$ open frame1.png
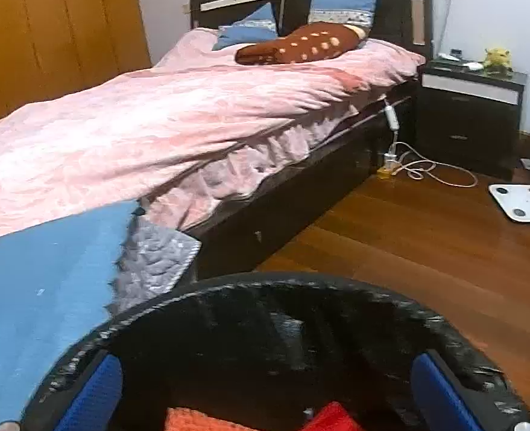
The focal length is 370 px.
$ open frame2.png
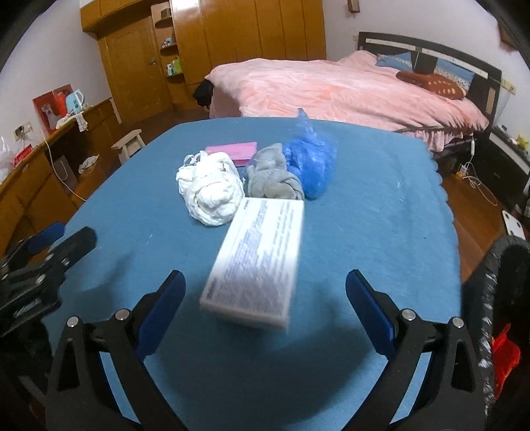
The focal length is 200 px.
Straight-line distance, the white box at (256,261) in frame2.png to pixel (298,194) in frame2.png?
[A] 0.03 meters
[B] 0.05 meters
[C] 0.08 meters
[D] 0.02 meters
C
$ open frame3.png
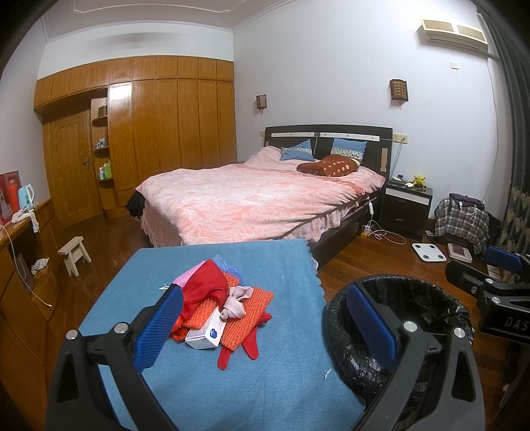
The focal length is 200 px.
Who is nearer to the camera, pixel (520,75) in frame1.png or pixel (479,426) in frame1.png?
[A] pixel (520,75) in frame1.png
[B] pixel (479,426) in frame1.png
B
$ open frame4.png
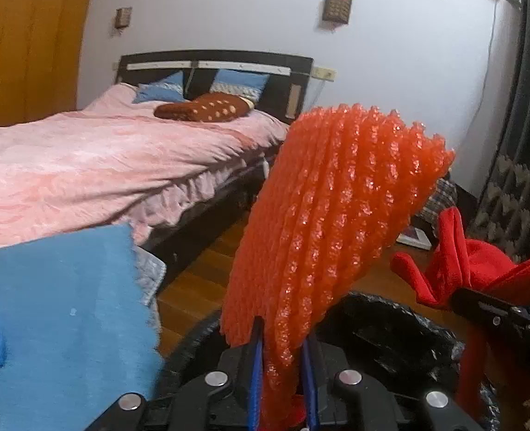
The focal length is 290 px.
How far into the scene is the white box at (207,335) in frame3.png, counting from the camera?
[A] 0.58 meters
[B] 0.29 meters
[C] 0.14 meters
B
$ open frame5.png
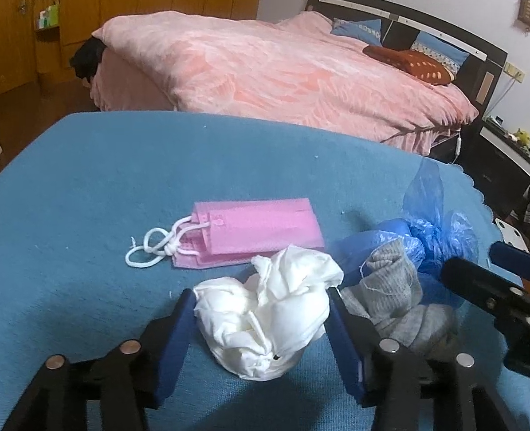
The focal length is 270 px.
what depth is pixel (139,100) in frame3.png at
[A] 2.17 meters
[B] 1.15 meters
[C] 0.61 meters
A
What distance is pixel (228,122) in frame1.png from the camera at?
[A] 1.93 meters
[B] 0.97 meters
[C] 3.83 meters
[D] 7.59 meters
B
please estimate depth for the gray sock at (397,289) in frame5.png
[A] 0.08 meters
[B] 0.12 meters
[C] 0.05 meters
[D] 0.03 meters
B
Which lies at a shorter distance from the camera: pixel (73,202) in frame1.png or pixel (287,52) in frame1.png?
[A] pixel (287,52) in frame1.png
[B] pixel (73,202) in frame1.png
B
